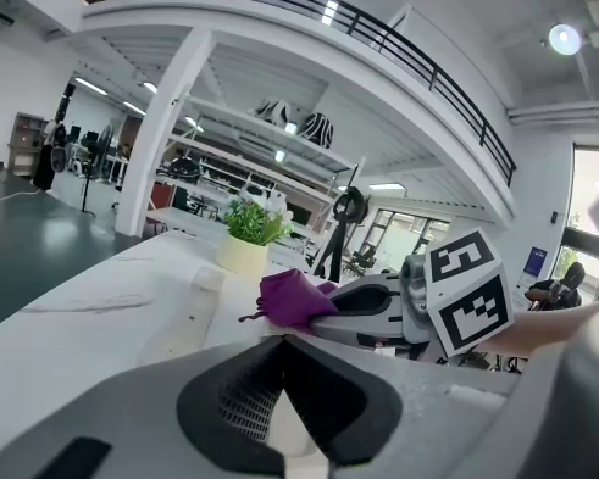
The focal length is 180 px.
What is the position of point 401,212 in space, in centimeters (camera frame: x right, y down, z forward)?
(265.3, -69.2, 447.5)

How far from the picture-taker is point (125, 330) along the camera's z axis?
0.460 feet

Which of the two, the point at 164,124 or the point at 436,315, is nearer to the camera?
the point at 436,315

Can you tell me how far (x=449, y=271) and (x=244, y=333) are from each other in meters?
0.25

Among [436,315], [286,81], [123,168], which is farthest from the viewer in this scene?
[123,168]

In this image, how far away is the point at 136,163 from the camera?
1.30 metres

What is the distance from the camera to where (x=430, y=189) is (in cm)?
339.9

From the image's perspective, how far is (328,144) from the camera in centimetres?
178.3

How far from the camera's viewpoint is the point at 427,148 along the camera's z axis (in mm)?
1905

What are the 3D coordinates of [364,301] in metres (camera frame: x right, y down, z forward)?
(0.081, 0.077, 0.217)

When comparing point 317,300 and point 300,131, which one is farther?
point 300,131

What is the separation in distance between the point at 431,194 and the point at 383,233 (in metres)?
1.57

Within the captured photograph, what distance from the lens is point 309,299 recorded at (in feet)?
0.67

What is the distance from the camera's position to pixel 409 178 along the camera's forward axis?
11.290 feet

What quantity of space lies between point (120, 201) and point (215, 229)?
43.42 inches

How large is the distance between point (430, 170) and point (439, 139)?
2.685 feet

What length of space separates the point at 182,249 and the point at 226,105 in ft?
14.38

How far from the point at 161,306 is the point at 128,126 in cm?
700.3

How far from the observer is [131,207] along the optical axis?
1392 mm

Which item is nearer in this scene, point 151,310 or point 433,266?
point 433,266

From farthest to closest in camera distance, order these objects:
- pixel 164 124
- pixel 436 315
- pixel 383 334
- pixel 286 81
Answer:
pixel 286 81 → pixel 164 124 → pixel 383 334 → pixel 436 315

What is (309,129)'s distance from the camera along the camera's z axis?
162.7cm

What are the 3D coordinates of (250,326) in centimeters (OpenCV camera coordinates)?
(-7.3, 13.3, 25.9)
